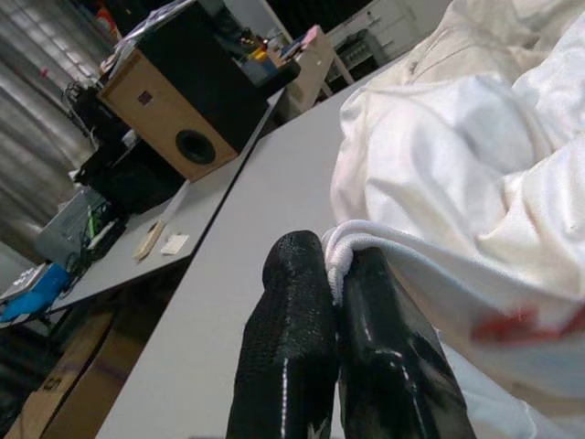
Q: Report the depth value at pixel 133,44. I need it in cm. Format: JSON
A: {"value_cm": 85.7}
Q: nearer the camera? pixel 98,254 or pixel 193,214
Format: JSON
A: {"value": "pixel 193,214"}
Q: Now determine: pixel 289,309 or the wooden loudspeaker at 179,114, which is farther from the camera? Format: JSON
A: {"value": "wooden loudspeaker at 179,114"}
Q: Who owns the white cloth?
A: Can't tell from the photo
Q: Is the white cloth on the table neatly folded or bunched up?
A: Bunched up
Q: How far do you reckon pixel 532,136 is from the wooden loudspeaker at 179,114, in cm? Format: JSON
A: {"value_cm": 84.4}
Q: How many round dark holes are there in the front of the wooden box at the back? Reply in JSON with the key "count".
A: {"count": 1}
